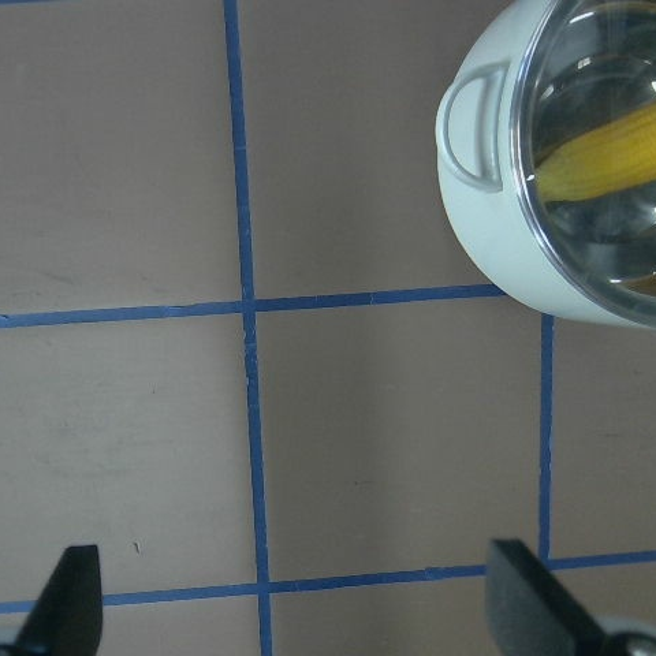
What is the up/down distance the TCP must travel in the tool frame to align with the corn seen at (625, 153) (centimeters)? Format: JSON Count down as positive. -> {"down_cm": -14.5}
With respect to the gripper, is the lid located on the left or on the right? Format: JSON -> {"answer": "right"}
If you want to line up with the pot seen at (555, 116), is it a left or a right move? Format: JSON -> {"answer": "right"}
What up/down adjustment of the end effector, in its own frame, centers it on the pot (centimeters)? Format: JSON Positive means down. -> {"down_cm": -17.8}
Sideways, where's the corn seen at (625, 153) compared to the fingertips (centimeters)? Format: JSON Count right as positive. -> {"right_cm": 23.8}
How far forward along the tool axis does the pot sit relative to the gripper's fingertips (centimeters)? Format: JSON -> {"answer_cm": 30.5}
